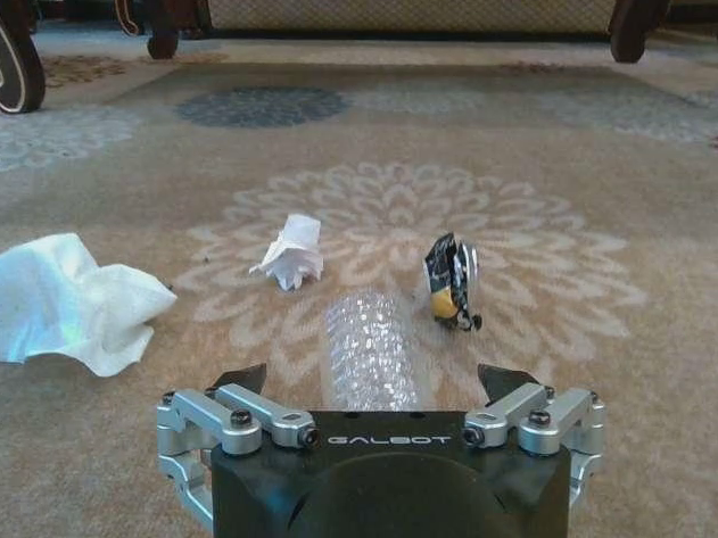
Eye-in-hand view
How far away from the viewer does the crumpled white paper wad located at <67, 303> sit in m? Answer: 0.30 m
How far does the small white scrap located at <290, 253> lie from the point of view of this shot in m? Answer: 0.38 m
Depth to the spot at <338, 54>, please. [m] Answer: 1.58 m
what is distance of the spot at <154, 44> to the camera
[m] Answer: 1.46 m
